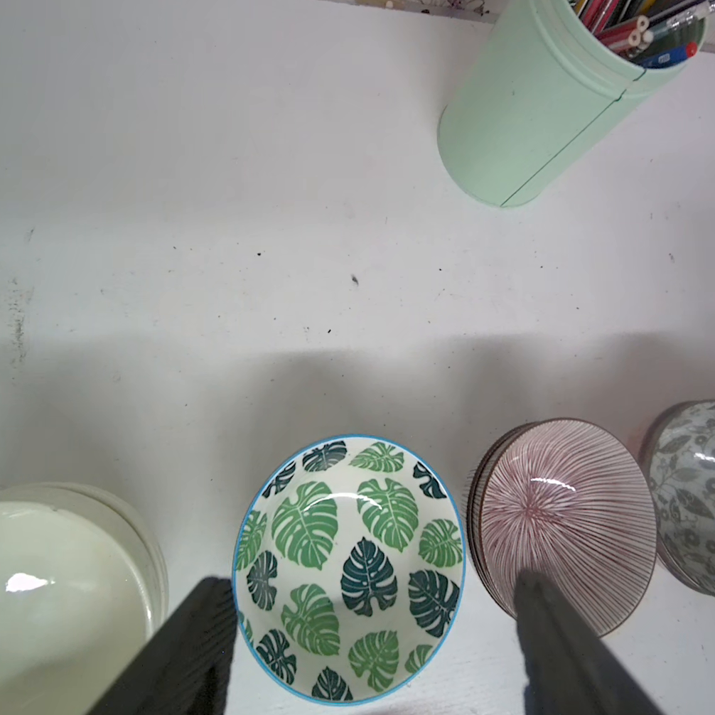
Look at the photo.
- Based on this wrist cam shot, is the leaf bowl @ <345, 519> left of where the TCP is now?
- yes
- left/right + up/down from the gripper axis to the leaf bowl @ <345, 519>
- left by 0.019 metres / down by 0.143 metres
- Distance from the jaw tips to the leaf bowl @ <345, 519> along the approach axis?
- 0.149 metres
